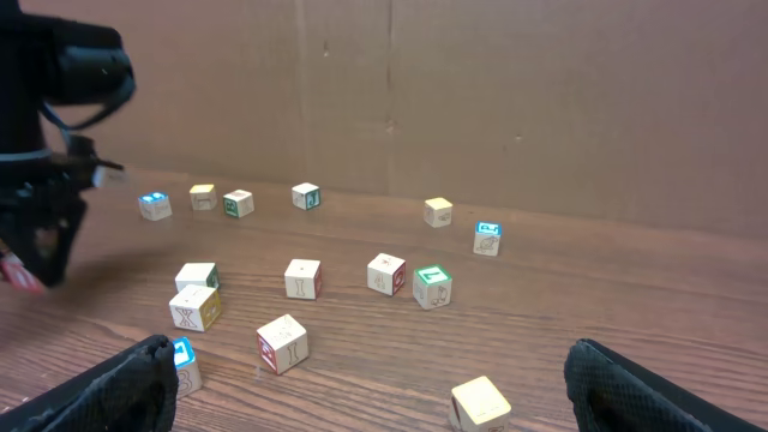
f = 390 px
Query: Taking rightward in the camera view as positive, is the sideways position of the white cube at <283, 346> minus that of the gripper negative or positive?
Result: Negative
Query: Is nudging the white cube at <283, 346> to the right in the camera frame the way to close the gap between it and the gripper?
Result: Yes
